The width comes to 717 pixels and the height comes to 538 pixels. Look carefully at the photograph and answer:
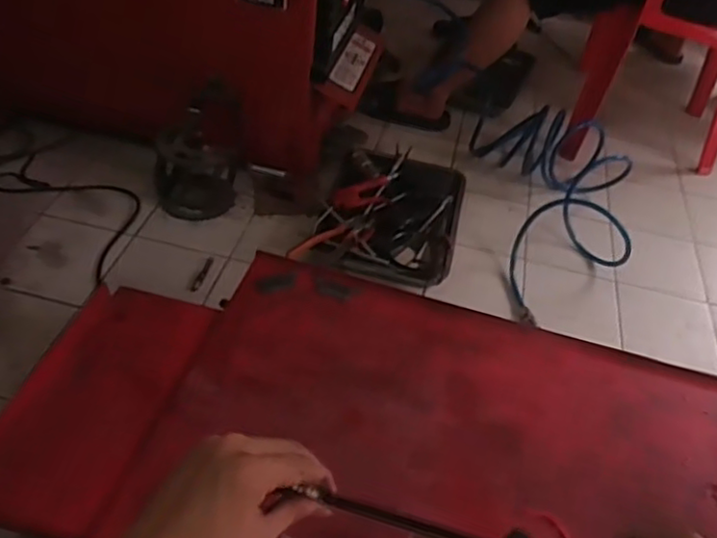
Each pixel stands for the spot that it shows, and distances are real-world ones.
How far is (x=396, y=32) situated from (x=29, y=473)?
1.715m

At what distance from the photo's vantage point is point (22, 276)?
4.193ft

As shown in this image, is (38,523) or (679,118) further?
(679,118)

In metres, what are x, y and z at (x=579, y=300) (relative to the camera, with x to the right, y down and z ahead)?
(0.455, 0.063, 1.344)

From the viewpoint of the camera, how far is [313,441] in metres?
0.863

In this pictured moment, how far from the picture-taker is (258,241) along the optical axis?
1384 millimetres

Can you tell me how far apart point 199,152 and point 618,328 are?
90.8 cm

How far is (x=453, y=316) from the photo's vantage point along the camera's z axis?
3.544ft

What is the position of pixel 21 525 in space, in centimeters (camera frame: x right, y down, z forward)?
(-37.8, 28.6, 79.0)

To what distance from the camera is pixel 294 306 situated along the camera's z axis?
1018mm

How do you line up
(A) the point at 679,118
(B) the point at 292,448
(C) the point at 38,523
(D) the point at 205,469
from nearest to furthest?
(D) the point at 205,469
(B) the point at 292,448
(C) the point at 38,523
(A) the point at 679,118

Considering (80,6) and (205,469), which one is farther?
(80,6)

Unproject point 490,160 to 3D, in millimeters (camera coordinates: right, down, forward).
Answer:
(336, -278, 1645)

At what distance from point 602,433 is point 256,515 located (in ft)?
2.084

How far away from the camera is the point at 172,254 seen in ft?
4.342

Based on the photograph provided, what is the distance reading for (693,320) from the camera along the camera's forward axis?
1.343 meters

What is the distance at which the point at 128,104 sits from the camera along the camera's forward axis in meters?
1.857

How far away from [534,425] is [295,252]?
0.583 m

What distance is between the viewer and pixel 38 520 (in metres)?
0.791

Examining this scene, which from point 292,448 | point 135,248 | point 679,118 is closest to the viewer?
point 292,448

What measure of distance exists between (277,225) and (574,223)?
0.654m

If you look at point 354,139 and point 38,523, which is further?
point 354,139

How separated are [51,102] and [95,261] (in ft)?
1.884
